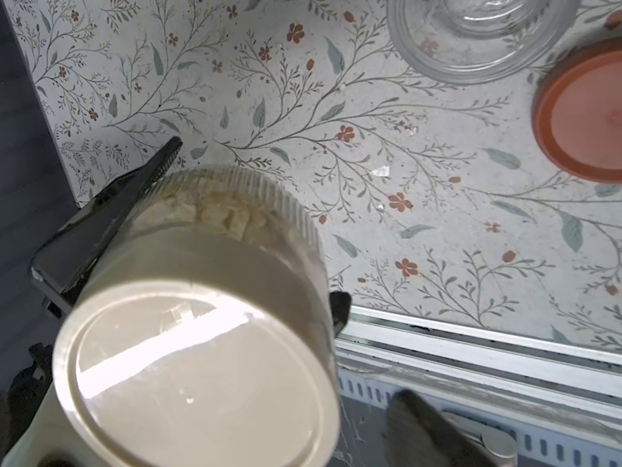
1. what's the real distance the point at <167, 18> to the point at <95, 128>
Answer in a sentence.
It comes to 22.0 centimetres.
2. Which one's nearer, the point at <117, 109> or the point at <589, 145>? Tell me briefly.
The point at <589, 145>, by the look of it.
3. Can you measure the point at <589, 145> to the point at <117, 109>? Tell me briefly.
Somewhere around 47.8 centimetres.
